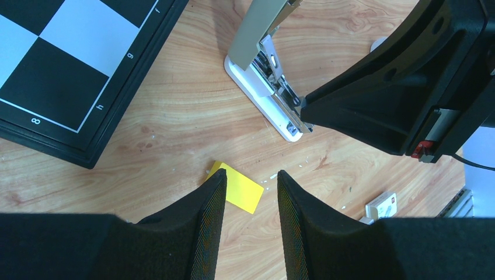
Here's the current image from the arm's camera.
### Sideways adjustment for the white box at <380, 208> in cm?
right: 17.2 cm

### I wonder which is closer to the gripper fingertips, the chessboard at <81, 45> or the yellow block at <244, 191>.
the yellow block

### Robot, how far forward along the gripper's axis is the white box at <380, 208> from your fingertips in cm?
~6.9 cm

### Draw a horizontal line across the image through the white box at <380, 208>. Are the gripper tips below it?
no

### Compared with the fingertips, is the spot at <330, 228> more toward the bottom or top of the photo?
bottom

